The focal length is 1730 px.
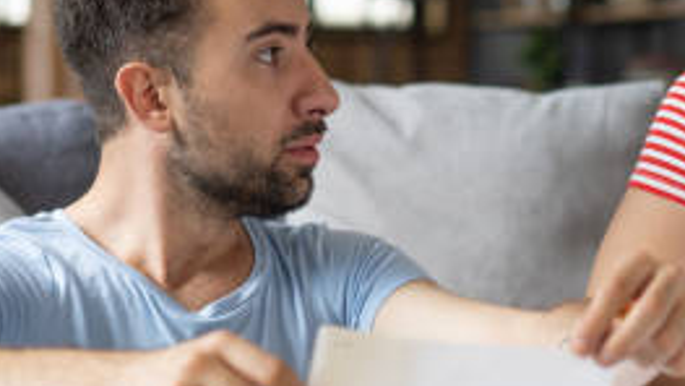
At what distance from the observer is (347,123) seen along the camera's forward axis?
235cm

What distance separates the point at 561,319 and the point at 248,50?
1.22 feet

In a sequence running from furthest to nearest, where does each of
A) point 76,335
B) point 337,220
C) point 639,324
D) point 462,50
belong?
point 462,50 > point 337,220 > point 76,335 > point 639,324

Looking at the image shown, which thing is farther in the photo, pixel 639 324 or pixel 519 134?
pixel 519 134

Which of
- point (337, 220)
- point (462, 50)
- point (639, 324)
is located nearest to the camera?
point (639, 324)

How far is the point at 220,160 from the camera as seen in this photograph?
1.48m

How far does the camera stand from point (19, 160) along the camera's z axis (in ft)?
8.15

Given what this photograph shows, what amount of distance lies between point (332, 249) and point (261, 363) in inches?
23.6

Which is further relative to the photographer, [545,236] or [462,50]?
[462,50]

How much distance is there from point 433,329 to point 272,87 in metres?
0.25

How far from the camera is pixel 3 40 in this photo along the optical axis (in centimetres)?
875

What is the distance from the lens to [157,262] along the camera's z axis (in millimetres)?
1492

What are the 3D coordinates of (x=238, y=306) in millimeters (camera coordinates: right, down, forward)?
(-88, 96, 1484)

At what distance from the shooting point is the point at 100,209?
153cm

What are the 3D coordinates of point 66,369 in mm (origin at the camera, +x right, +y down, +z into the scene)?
(-173, 111, 1103)

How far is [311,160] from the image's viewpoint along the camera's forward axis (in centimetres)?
146

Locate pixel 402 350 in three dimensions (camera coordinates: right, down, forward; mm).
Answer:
(33, 87, 959)

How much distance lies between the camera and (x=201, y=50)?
1.48m

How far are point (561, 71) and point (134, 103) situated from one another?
687 cm

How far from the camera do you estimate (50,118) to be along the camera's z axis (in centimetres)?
251

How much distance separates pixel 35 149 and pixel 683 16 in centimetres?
554

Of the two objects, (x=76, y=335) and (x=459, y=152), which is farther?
(x=459, y=152)

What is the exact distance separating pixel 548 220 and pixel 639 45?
604 centimetres
